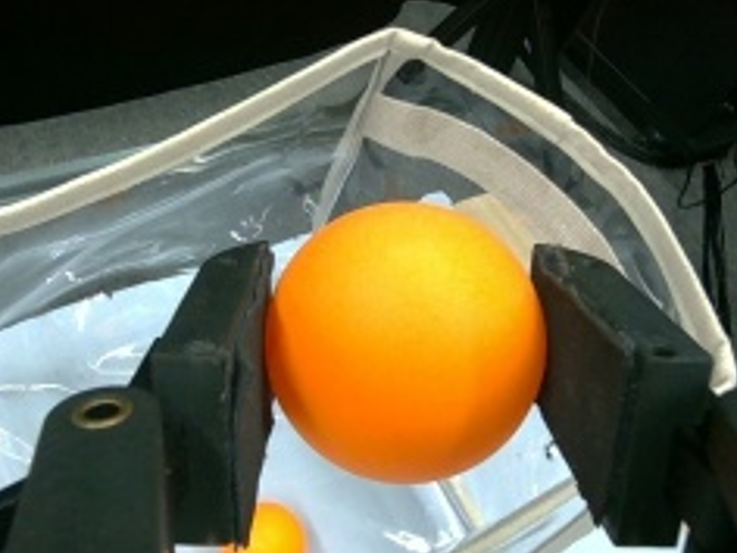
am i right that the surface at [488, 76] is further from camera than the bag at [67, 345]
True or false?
False.
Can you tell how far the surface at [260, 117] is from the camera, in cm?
Approximately 22.8 cm.
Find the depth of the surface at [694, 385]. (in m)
Approximately 0.068 m.
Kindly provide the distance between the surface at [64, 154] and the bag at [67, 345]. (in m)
Approximately 0.931 m.
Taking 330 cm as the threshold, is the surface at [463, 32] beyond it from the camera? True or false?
False.
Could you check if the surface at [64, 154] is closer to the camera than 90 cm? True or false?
False.
